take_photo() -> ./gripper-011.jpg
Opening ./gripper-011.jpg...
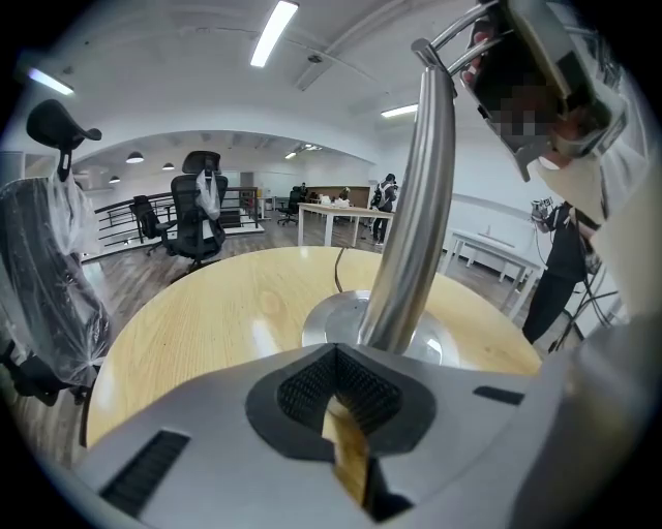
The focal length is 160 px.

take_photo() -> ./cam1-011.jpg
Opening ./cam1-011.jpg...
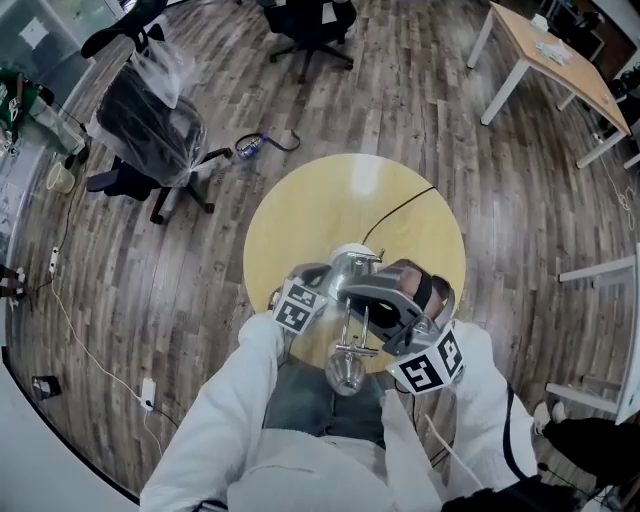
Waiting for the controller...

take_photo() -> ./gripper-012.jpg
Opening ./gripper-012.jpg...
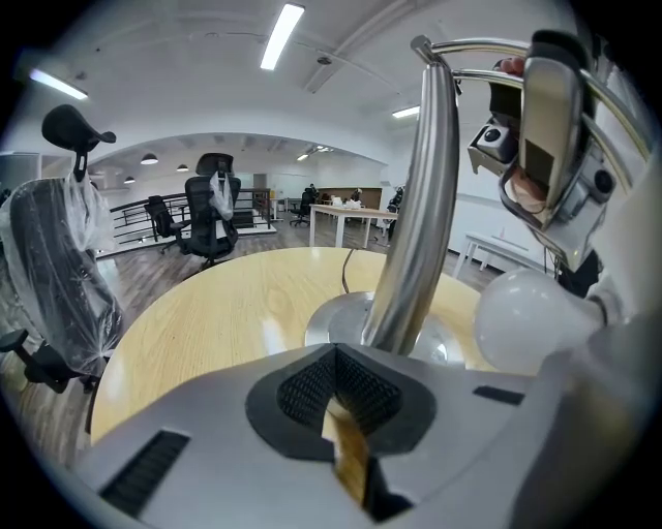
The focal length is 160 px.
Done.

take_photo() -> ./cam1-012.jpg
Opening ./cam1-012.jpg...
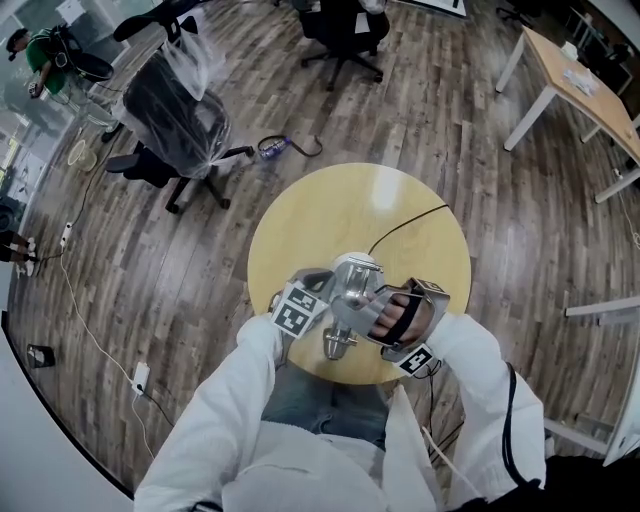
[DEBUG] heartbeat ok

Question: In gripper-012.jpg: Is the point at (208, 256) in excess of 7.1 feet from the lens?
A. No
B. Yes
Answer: A

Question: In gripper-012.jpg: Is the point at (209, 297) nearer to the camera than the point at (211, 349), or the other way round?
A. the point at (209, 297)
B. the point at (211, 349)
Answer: B

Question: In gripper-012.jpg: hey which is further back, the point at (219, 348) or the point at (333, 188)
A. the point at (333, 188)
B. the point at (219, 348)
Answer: A

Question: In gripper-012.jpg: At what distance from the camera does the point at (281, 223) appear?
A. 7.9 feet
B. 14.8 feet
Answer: B

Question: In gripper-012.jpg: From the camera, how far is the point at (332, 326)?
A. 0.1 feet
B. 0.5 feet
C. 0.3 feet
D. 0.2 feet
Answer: B

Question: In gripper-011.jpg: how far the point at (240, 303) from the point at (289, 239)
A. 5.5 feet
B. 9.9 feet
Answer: B

